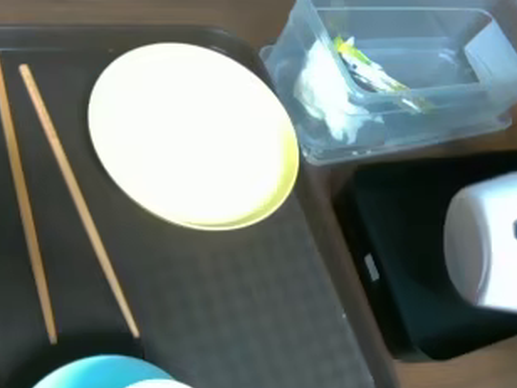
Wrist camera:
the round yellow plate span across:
7.3 in
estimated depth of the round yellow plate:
18.9 in
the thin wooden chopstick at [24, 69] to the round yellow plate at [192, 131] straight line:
5.7 in
